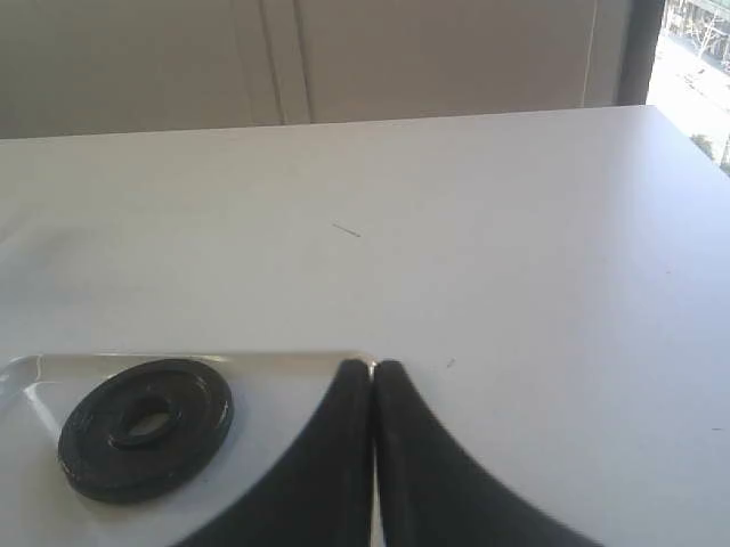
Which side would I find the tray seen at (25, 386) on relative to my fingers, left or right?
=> left
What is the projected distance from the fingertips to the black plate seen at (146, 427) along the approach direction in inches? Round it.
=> 7 in
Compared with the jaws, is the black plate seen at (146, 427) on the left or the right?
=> left
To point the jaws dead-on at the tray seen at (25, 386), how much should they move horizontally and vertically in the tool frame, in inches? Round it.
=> 8 in left, 5 in down
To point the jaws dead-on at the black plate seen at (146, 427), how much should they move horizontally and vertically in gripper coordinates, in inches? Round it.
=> 5 in left, 5 in down
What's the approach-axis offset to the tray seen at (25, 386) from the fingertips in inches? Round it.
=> 8 in
